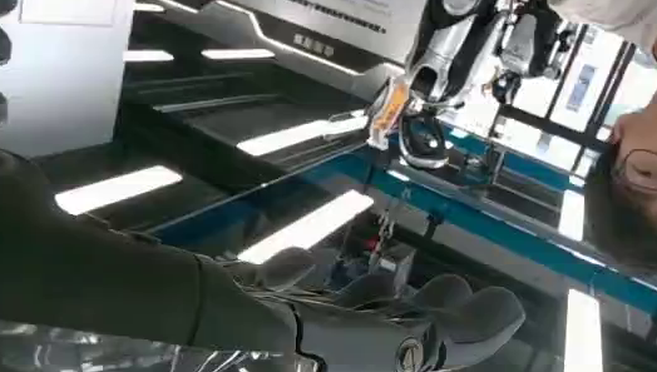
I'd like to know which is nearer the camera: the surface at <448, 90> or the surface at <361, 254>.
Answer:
the surface at <448, 90>
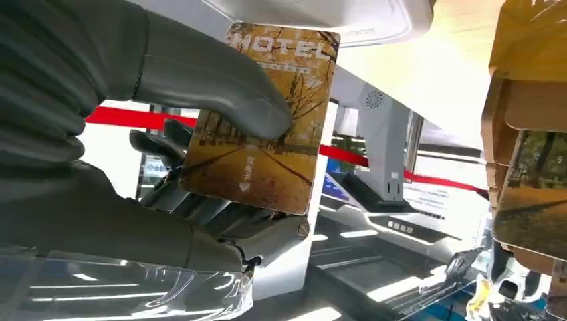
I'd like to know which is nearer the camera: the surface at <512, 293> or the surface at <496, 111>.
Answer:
the surface at <496, 111>
